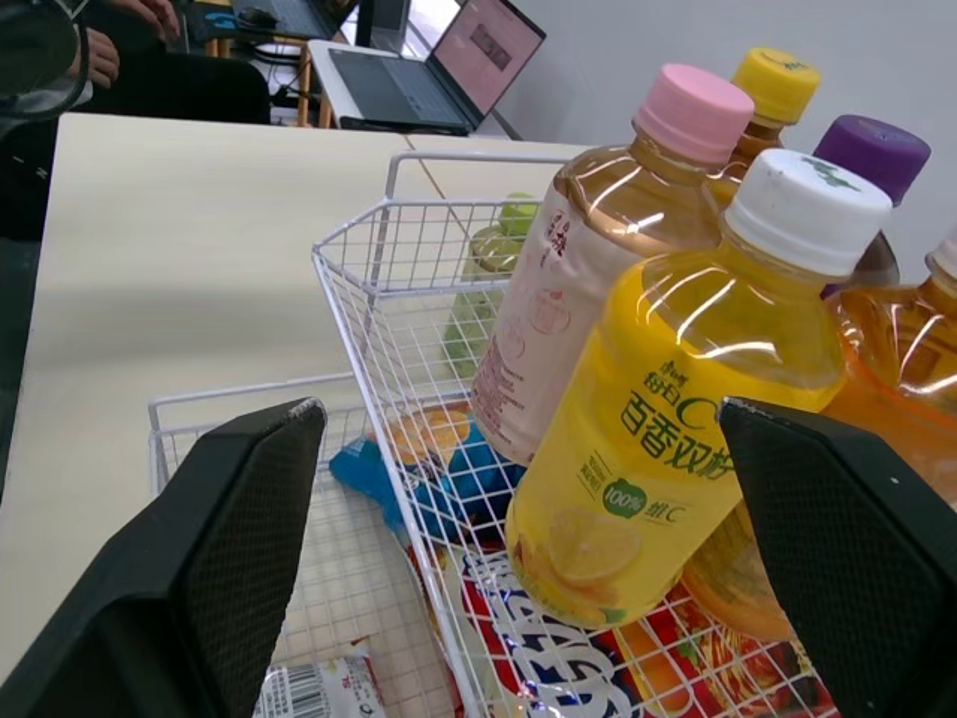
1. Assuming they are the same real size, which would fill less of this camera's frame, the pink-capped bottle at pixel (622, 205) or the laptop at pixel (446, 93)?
the laptop
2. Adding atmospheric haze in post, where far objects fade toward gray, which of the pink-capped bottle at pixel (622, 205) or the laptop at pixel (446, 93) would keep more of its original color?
the pink-capped bottle
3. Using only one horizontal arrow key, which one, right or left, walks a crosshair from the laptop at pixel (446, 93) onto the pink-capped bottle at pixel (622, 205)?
right
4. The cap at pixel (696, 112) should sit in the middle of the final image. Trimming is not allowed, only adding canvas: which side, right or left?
right
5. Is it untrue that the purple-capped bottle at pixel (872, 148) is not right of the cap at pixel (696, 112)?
yes
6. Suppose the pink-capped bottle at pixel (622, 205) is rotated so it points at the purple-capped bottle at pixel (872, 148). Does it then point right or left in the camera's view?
right
